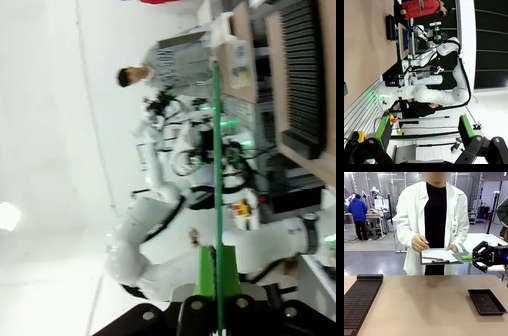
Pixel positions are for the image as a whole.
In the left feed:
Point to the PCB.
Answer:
[218, 182]

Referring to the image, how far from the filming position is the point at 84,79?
4.620 metres

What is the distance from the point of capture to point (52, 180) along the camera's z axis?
5.106 meters

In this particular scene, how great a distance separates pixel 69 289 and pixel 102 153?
7.342 feet

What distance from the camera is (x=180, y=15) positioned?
444.8 cm

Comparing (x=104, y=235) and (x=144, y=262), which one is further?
(x=104, y=235)

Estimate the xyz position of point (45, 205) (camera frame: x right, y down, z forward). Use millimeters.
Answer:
(-2231, 638, 5232)

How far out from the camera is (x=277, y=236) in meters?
0.804

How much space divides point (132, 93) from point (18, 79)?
192.1cm

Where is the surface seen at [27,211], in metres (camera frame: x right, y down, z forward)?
(-2.591, 0.768, 5.228)

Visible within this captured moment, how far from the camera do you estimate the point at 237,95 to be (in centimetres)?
205.5

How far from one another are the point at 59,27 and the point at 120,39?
989 mm

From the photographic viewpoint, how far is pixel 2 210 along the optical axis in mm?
3343

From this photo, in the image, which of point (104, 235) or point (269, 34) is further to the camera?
point (104, 235)

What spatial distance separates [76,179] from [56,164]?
1.395 feet

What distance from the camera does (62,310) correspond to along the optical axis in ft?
11.832

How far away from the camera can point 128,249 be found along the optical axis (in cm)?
88.5

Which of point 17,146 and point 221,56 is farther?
point 17,146
